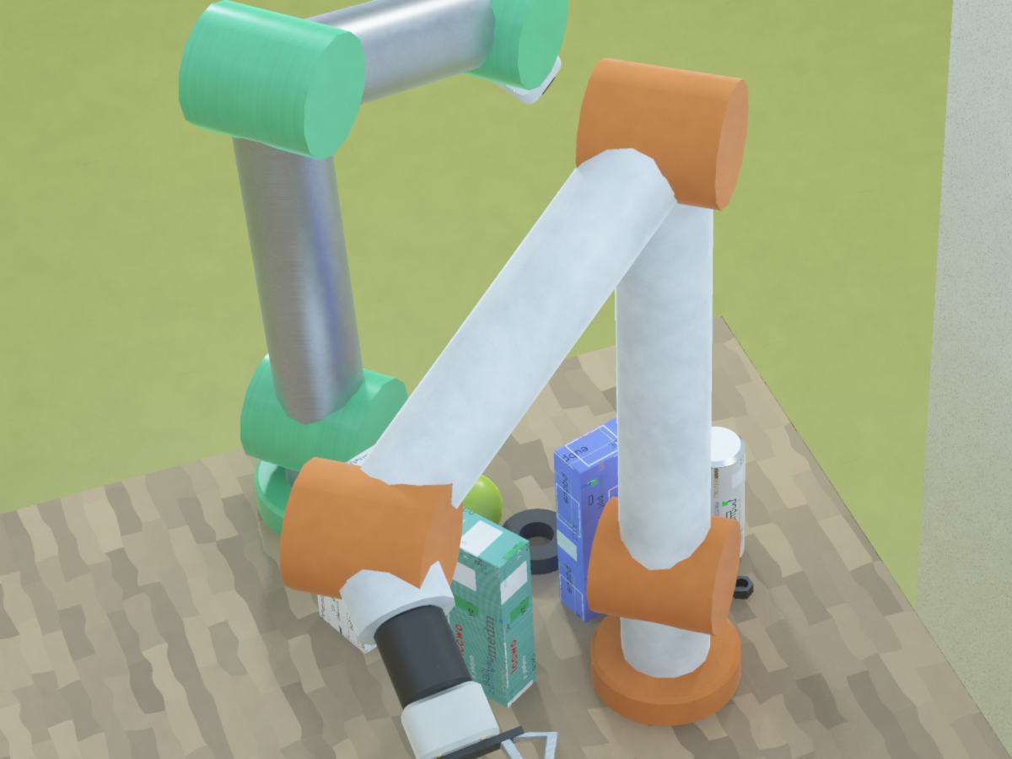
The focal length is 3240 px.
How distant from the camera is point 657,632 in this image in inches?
108.93

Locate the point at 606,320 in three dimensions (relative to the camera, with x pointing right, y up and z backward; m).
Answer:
(0.139, 0.081, -4.480)

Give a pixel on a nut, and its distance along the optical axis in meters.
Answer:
(745, 591), 2.913 meters

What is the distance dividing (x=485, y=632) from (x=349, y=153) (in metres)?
2.09

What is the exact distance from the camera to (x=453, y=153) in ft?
15.67

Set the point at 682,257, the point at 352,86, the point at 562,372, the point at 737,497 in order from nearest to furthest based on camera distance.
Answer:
the point at 682,257 → the point at 352,86 → the point at 737,497 → the point at 562,372

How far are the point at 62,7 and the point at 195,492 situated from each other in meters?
2.20

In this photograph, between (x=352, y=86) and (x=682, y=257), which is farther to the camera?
(x=352, y=86)

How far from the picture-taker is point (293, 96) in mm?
2625

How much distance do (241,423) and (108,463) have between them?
138.7 cm

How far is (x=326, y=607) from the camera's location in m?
2.90

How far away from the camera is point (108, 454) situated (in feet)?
14.17

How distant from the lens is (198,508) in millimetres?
3037

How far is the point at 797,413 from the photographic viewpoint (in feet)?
14.18

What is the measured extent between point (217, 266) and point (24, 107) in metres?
0.51

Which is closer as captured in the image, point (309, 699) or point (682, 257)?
point (682, 257)

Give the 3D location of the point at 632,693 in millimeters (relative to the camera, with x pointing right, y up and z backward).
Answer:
(109, -271, -2792)

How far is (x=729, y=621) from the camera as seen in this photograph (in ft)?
9.37
